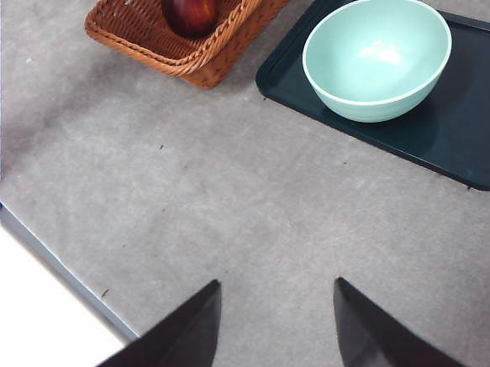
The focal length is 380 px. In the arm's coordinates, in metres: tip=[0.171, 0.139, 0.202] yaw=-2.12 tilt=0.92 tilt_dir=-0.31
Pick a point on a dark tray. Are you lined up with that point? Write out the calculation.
Dark tray: pixel (471, 132)
Going straight down, the gripper lands at: (348, 360)
Offset right in the image ≈ 0.120 m
Offset up in the image ≈ 0.176 m
Image right, in the arm's axes = (cos(yaw), sin(yaw)) = (cos(-2.12), sin(-2.12)) = (-0.522, -0.853)
Image up, in the arm's axes = (-sin(yaw), cos(yaw)) = (0.853, -0.522)
Move = offset right × image right + offset up × image up = 0.120 × (-0.522, -0.853) + 0.176 × (0.853, -0.522) = (0.087, -0.194) m
New position = tip + move = (0.171, 0.139) + (0.087, -0.194) = (0.258, -0.055) m
Length of the move = √(0.087² + (-0.194)²) = 0.213 m
Lined up (within 0.02 m)? 0.213 ≥ 0.02, so no
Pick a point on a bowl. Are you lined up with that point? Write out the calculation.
Bowl: pixel (376, 55)
Going straight down, the gripper lands at: (348, 360)
Offset right in the image ≈ 0.053 m
Offset up in the image ≈ 0.274 m
Image right, in the arm's axes = (cos(yaw), sin(yaw)) = (cos(-2.12), sin(-2.12)) = (-0.522, -0.853)
Image up, in the arm's axes = (-sin(yaw), cos(yaw)) = (0.853, -0.522)
Move = offset right × image right + offset up × image up = 0.053 × (-0.522, -0.853) + 0.274 × (0.853, -0.522) = (0.206, -0.188) m
New position = tip + move = (0.171, 0.139) + (0.206, -0.188) = (0.377, -0.049) m
Length of the move = √(0.206² + (-0.188)²) = 0.279 m
Lined up (within 0.02 m)? 0.279 ≥ 0.02, so no
